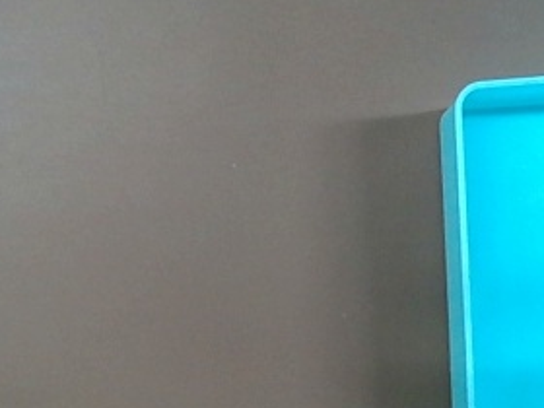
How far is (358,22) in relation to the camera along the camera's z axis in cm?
52.5

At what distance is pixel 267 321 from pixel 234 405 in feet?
0.22

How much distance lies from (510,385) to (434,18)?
10.41 inches

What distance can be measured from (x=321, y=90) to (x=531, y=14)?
151mm

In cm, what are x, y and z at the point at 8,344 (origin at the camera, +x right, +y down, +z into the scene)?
(-19.5, 10.5, 54.9)

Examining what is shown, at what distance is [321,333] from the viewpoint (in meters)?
0.54

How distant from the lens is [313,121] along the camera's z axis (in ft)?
1.74

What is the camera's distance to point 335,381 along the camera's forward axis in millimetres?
541

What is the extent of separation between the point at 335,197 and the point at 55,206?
201 millimetres

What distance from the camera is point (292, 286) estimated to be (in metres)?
0.54

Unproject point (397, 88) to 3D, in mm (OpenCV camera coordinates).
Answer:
(86, -80, 527)

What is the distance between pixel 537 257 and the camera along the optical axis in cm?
53.0

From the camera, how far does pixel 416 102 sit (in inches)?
20.74

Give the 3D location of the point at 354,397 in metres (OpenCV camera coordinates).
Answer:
(0.060, 0.140, 0.541)

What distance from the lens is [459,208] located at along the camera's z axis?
441 millimetres

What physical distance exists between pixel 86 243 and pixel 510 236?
30.1 centimetres

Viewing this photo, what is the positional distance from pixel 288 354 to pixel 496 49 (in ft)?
0.85

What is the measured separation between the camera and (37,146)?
539 mm
